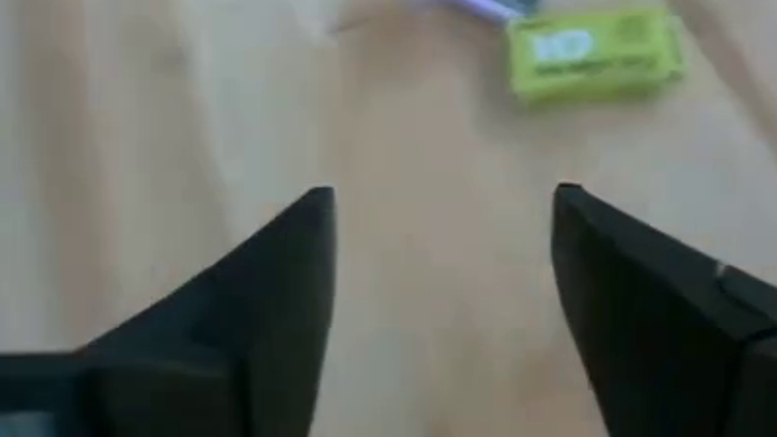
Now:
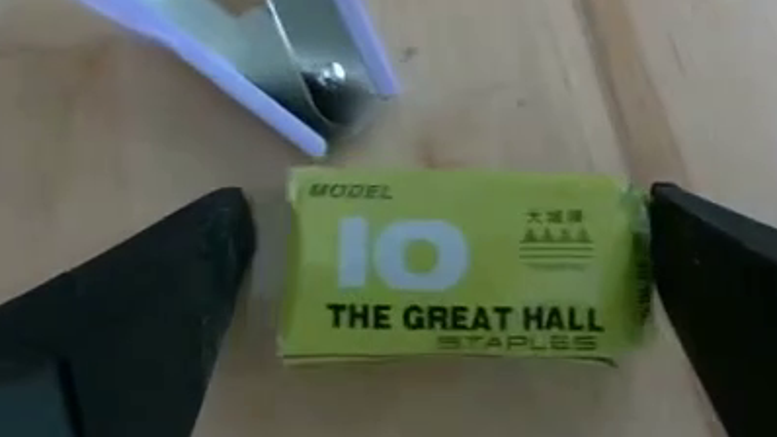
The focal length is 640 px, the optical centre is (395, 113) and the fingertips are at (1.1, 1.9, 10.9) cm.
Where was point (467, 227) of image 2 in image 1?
[591, 30]
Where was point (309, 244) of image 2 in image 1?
[519, 49]
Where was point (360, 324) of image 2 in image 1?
[549, 74]
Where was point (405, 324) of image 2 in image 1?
[569, 72]
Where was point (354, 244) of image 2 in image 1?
[540, 45]
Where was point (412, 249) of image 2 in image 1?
[567, 42]
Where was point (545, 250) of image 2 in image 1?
[628, 34]
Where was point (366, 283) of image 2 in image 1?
[548, 59]
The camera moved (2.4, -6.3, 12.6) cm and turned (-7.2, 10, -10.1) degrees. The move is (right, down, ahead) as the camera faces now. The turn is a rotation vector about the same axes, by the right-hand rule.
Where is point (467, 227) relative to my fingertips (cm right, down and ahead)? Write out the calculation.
Match in image 1: (591, 30)
Lens distortion: small
With the camera's turn undone = (591, 30) rotated by (7.2, -10, 10.1) degrees = (495, -23)
Shift in y = -23 - 227 = -250 px
Pixels from centre = -23 - 113 = -136 px
Depth = (focal length * move down - pixels from centre * move ahead) / shift = (640 * (-6.3) - (-136) * 12.6) / (-250) = (-4032 - (-1713.6)) / (-250) = -2318.4 / (-250) = 9.3 cm
Right of the camera = (x - centre x) * depth / focal length = (467 - 395) * 9.3 / 640 = 1.0 cm
Down from the camera = (y - centre y) * depth / focal length = (227 - 113) * 9.3 / 640 = 1.7 cm
Offset = (right, down, depth) - fingertips = (1.0, 1.7, 9.3) - (1.1, 1.9, 10.9) = (-0.1, -0.2, -1.6) cm
Between the fingers? yes
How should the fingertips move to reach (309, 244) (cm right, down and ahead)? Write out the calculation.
Match in image 1: (519, 49)
Lens distortion: small
With the camera's turn undone = (519, 49) rotated by (7.2, -10, 10.1) degrees = (424, -18)
Shift in y = -18 - 244 = -262 px
Pixels from centre = -18 - 113 = -131 px
Depth = (focal length * move down - pixels from centre * move ahead) / shift = (640 * (-6.3) - (-131) * 12.6) / (-262) = (-4032 - (-1650.6)) / (-262) = -2381.4 / (-262) = 9.1 cm
Right of the camera = (x - centre x) * depth / focal length = (309 - 395) * 9.1 / 640 = -1.2 cm
Down from the camera = (y - centre y) * depth / focal length = (244 - 113) * 9.1 / 640 = 1.9 cm
Offset = (right, down, depth) - fingertips = (-1.2, 1.9, 9.1) - (1.1, 1.9, 10.9) = (-2.3, 0.0, -1.8) cm
Between the fingers? maybe
